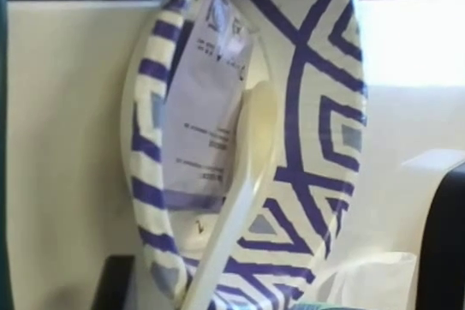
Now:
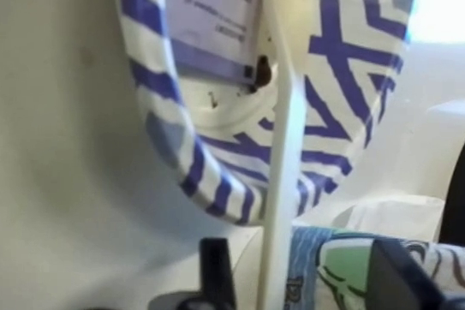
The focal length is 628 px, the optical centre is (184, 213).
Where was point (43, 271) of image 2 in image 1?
out of view
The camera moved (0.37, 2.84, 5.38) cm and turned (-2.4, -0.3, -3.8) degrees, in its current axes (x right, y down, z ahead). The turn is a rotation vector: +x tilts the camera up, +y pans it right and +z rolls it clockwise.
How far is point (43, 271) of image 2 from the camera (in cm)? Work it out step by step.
Match in image 1: out of view, so can't triangulate
Depth ≈ 16.5 cm
